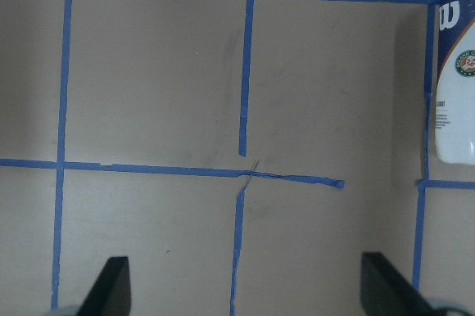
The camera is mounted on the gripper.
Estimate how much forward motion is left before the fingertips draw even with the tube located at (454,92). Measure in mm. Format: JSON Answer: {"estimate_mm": 291}
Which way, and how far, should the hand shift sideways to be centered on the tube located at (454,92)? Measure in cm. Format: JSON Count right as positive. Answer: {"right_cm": 26.4}
